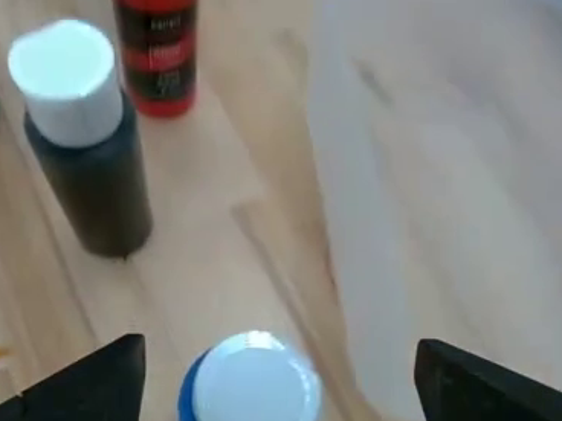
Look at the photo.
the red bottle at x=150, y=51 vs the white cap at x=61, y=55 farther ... The red bottle
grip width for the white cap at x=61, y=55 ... 2.4 centimeters
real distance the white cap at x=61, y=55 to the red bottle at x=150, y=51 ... 8.4 centimeters
